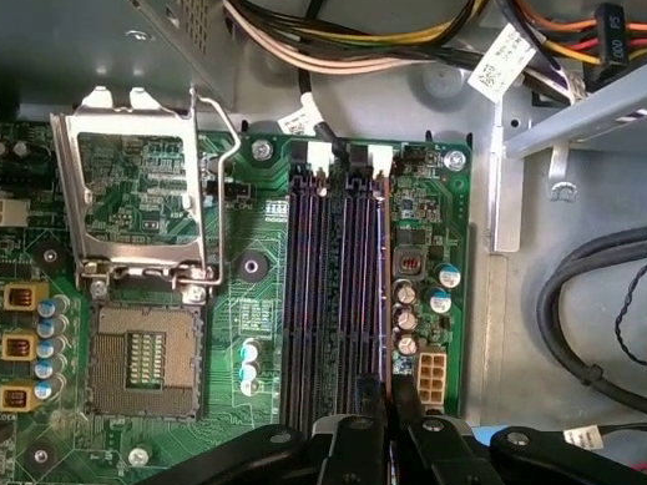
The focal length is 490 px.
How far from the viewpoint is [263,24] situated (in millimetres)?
173

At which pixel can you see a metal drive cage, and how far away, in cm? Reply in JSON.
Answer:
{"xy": [626, 107], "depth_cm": 10.7}

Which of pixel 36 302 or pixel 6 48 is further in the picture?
pixel 36 302

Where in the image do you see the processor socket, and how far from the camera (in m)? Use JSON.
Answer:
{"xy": [146, 358], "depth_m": 0.187}

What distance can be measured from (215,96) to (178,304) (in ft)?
0.25

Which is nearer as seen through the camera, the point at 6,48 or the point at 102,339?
the point at 6,48

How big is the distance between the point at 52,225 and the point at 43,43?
0.264 ft

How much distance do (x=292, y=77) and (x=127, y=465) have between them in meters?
0.16

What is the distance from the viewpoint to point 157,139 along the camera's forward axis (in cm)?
18.5

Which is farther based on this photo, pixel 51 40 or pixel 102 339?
pixel 102 339

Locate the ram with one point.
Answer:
(385, 282)

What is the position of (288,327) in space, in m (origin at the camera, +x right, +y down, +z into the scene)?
(-0.013, 0.031, 0.181)

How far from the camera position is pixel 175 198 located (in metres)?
0.19

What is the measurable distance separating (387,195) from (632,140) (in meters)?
0.09

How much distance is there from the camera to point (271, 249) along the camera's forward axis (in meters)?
0.18

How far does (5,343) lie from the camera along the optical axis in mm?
183

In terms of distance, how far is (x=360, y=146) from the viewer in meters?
0.17

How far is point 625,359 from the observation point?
193mm

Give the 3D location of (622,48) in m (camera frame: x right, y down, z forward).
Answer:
(0.099, -0.064, 0.155)

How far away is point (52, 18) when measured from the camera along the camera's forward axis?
0.11 m
